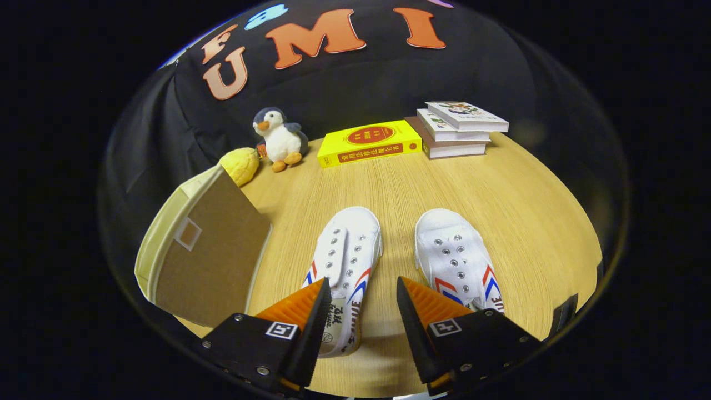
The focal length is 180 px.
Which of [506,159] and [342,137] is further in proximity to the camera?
[342,137]

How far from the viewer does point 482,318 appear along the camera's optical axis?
0.06 meters

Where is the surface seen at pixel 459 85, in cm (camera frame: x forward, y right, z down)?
(47.4, 38.1, -54.6)

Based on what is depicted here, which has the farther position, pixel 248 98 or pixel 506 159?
pixel 248 98

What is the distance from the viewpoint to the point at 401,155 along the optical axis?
433 millimetres

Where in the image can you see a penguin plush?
(279, 138)

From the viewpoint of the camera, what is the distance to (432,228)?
0.691 feet

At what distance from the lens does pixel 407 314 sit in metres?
0.09

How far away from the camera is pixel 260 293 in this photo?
21.9 centimetres

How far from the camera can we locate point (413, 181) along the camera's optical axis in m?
0.35

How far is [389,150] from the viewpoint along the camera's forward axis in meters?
0.43

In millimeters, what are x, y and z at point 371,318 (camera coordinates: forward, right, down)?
(172, 11, 146)

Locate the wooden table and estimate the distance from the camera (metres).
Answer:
(500,184), 0.288 metres

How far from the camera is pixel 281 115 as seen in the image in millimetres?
438

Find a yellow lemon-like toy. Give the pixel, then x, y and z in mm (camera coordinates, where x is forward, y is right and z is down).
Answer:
[240,165], at (452, -368, -146)

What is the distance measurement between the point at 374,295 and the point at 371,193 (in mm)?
214

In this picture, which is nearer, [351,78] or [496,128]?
[496,128]

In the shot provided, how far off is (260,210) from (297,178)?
137 millimetres

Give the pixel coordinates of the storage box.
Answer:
[203,250]

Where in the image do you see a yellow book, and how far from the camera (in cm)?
[369,143], 43.3 cm

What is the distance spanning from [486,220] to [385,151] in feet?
0.99

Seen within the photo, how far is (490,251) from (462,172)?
0.693ft
